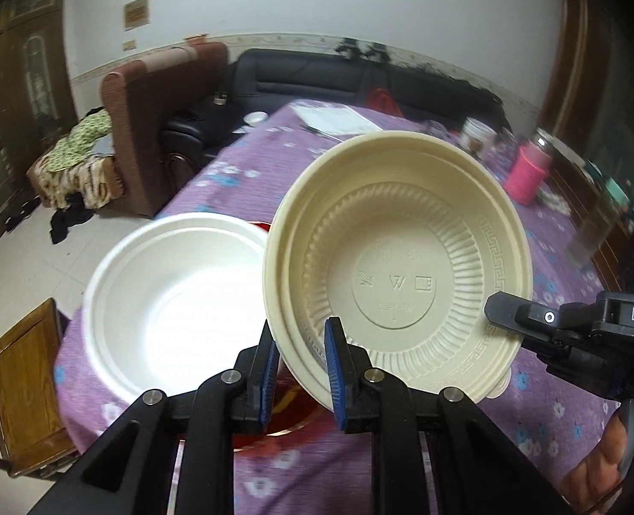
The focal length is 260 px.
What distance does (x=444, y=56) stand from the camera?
3.895 ft

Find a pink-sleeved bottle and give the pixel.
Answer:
[528, 175]

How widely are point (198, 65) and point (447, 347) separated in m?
1.720

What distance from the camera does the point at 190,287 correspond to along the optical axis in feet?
0.590

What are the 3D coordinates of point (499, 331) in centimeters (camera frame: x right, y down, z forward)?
(10.6, 4.2, 12.0)

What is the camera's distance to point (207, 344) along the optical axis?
16.2cm

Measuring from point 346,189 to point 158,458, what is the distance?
0.139 metres

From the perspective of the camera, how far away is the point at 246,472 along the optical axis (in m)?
0.133

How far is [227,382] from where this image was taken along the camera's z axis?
7.2cm

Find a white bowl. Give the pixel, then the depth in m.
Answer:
[174,307], 0.170 m

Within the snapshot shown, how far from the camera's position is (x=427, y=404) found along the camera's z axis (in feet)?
0.223

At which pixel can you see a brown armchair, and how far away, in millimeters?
[157,119], 1027 millimeters

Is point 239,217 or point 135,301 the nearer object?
point 135,301

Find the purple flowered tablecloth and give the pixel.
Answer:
(540, 413)

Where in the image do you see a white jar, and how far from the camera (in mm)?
[479,134], 488 mm

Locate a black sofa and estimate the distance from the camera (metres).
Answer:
(314, 85), 1.295 metres

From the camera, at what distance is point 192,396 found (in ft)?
0.226

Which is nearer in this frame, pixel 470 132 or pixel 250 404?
pixel 250 404

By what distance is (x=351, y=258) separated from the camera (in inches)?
5.91

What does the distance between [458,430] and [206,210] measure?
0.336 metres

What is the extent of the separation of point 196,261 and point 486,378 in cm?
20.4

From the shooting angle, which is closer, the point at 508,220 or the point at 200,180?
the point at 508,220

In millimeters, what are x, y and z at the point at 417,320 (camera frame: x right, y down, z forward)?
(61, 37, 147)
